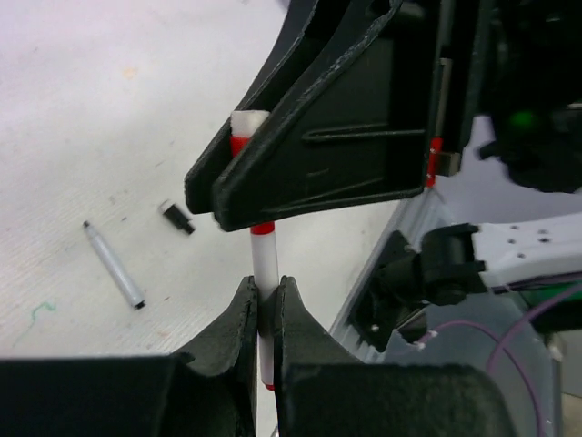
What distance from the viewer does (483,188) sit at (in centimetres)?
67.8

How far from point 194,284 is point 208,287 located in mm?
15

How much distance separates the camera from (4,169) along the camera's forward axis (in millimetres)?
278

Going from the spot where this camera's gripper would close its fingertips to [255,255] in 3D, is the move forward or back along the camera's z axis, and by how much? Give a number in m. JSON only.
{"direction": "back", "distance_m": 0.025}

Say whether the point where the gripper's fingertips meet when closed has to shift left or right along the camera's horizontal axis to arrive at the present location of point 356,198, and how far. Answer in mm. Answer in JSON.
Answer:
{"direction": "right", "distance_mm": 29}

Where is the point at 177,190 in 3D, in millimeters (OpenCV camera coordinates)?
(-123, -32, 367)

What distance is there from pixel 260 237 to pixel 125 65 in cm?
35.6

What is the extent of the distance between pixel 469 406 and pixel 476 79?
0.13 metres

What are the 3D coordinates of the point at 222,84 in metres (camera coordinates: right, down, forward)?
(-0.097, -0.178, 0.458)

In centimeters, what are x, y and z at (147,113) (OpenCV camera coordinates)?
(-15.9, -11.5, 37.6)

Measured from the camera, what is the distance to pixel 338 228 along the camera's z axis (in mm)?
506

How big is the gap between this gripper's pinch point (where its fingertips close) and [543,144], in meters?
0.17

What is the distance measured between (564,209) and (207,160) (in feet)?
2.35

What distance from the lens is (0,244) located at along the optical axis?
0.26 metres

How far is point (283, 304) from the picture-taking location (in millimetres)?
105

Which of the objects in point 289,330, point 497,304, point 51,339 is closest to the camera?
point 289,330

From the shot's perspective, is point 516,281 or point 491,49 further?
point 516,281

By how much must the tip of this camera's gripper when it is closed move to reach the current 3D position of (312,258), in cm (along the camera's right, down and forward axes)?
(2.8, 2.2, 30.6)

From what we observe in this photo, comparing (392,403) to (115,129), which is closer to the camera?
(392,403)

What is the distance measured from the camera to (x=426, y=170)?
0.436 feet

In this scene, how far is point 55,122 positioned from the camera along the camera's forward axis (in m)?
0.31

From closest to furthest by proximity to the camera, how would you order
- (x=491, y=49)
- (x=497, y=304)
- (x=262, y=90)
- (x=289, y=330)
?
(x=289, y=330) < (x=262, y=90) < (x=491, y=49) < (x=497, y=304)

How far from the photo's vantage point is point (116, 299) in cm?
29.8

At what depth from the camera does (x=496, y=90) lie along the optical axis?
0.17 meters

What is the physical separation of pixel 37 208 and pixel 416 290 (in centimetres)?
40.5

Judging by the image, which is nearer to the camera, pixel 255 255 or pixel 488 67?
pixel 255 255

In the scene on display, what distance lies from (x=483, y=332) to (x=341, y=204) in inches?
26.21
